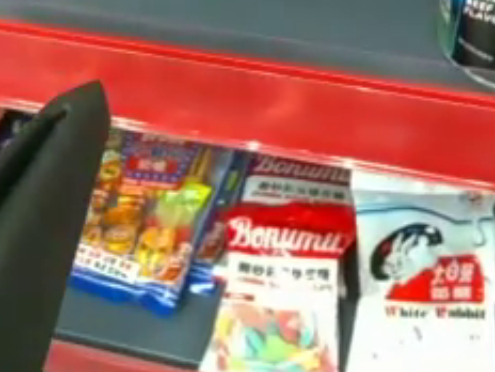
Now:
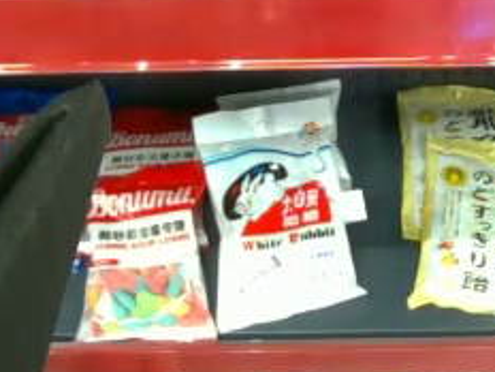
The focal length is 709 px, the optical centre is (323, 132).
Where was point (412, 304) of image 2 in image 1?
out of view
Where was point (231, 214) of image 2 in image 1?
[378, 273]
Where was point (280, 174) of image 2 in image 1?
[435, 239]
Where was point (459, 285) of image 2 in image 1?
out of view
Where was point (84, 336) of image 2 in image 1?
[207, 368]
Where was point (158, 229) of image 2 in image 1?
[301, 273]
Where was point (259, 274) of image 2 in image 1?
[397, 343]
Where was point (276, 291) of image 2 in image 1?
[411, 365]
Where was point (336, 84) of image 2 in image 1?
out of view
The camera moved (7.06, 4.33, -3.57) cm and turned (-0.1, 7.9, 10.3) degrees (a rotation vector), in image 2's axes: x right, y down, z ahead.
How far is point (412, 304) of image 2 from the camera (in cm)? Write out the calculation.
Match in image 1: out of view, so can't triangulate
Depth ≈ 65.2 cm
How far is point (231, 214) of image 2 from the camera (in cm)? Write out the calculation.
Match in image 1: (378, 273)
Lens distortion: small
Without the rotation = (378, 273) rotated by (0.1, -7.9, -10.3) degrees = (305, 268)
Disparity in x = 305 - 231 = 74 px
Pixels from centre = 305 - 323 = -18 px
Depth = (focal length · move right - pixels from centre · move ahead) / disparity = (709 · 7.06 - (-18) · (-3.57)) / 74 = (5005.54 - 64.26) / 74 = 4941.28 / 74 = 66.8 cm
